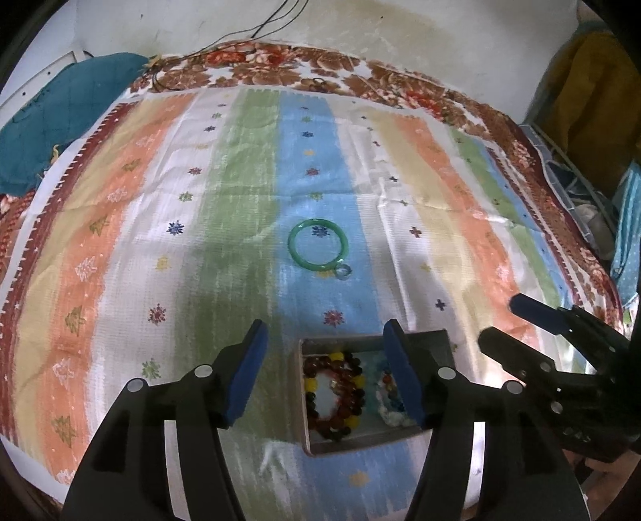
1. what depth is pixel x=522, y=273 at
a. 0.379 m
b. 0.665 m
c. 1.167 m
a.
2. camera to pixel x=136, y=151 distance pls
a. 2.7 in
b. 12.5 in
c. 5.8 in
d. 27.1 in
b.
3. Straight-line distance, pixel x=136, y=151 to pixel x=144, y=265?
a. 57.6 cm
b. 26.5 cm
b.
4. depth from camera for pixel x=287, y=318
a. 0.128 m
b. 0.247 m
b.
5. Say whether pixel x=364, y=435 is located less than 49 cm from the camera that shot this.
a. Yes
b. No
a.
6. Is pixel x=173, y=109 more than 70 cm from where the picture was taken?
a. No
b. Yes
a.
